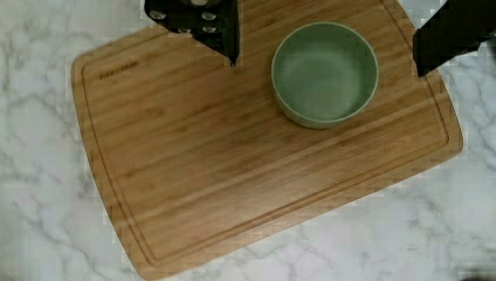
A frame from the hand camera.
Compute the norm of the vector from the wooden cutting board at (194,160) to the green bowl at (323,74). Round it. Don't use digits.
nineteen centimetres
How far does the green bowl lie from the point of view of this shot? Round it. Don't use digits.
forty-four centimetres
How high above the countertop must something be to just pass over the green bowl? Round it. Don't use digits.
six centimetres
